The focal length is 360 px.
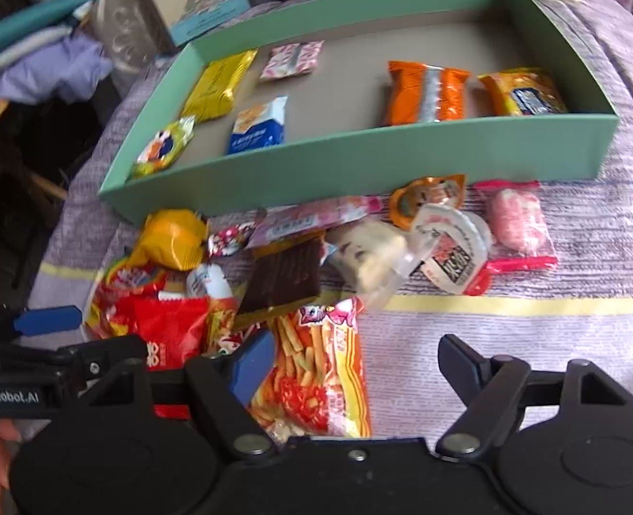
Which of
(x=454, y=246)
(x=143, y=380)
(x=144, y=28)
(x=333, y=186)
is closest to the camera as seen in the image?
(x=143, y=380)

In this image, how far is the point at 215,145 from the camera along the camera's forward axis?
311mm

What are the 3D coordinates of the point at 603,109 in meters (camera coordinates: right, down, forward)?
(0.176, -0.093, 0.154)

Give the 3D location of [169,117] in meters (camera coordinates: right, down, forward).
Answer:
(-0.160, -0.146, 0.336)

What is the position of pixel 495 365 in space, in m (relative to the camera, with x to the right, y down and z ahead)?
(0.048, 0.030, 0.086)

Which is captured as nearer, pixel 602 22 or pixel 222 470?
pixel 222 470

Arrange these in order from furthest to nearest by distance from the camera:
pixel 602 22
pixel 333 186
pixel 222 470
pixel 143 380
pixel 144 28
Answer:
pixel 144 28 > pixel 602 22 > pixel 333 186 > pixel 143 380 > pixel 222 470

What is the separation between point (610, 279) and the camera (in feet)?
0.490

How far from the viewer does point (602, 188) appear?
175mm

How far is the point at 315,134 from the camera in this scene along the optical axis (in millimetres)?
273

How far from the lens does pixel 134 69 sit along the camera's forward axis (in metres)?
0.541

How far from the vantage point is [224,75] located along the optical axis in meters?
0.340

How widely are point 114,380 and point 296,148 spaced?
0.531 feet

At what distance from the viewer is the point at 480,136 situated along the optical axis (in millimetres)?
175

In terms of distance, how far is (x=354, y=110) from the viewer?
27.4cm

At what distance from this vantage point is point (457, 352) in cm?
10.3

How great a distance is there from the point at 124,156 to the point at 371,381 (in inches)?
10.81

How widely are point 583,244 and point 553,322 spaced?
55 millimetres

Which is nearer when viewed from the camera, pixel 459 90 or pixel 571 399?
pixel 571 399

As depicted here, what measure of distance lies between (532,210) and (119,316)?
0.280 metres

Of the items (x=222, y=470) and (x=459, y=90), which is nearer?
(x=222, y=470)

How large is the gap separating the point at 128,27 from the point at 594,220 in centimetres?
71.1

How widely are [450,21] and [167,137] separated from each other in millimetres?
317
